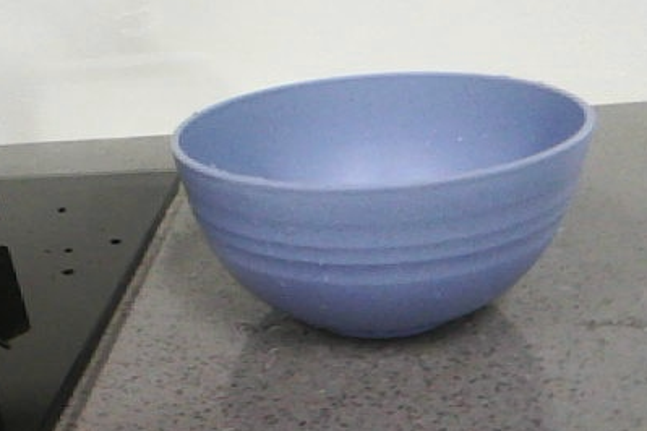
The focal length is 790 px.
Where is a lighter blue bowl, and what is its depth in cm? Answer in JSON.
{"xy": [377, 204], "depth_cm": 22.7}
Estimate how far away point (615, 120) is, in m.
0.510
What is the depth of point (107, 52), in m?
0.554
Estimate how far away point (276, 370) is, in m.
0.280
